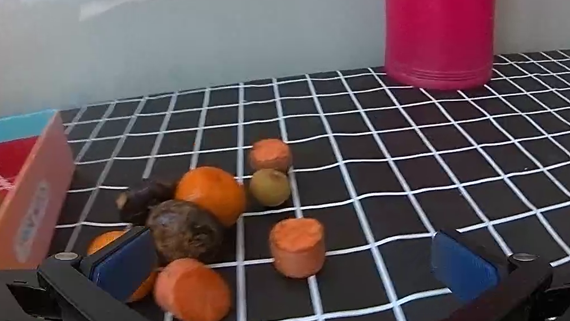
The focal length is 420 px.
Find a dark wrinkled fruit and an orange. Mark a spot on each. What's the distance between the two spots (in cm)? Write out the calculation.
Dark wrinkled fruit: at (136, 201), depth: about 25.1 cm
Orange: at (211, 188), depth: about 24.6 cm
Offset across the image: about 5.1 cm
Depth offset = 25.1 - 24.6 = 0.5 cm
Straight-line distance = sqrt(offset across the image^2 + depth offset^2) = sqrt(5.1^2 + 0.5^2) = 5.1 cm
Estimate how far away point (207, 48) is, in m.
0.513
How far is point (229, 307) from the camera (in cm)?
20.6
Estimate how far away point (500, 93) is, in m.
0.425
